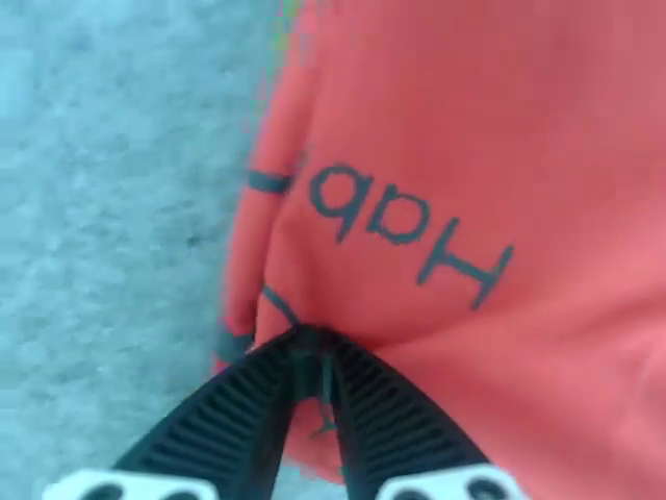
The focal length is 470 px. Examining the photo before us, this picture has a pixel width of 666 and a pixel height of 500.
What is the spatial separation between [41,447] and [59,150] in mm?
91

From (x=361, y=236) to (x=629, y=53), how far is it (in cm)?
7.5

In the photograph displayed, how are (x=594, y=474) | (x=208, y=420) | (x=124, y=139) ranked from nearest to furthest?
(x=208, y=420)
(x=124, y=139)
(x=594, y=474)

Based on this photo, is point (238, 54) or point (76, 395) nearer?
point (238, 54)

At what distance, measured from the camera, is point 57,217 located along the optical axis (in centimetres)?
11.8

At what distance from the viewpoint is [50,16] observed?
10.3 centimetres

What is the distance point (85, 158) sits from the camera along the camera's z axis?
0.372 ft

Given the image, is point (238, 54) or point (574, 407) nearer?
point (238, 54)

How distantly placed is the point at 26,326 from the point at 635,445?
0.172m

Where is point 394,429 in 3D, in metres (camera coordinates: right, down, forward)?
(0.010, 0.035, 0.092)

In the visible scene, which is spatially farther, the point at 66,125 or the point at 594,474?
the point at 594,474

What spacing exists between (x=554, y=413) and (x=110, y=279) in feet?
0.411

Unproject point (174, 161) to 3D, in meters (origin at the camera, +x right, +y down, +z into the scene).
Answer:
(-0.041, -0.022, 0.114)

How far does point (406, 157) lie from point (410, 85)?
0.053 ft

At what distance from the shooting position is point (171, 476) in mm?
77

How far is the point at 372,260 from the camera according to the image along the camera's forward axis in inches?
4.70

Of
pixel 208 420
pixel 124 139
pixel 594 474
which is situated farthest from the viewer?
pixel 594 474

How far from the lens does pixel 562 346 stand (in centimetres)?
12.5

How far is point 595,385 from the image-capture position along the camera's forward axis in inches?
5.06

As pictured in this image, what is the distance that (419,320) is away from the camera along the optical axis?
0.406 feet

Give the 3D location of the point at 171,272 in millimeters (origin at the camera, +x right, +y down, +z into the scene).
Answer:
(-45, 6, 123)

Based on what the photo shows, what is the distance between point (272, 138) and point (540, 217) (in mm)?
68

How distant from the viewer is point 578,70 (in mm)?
108
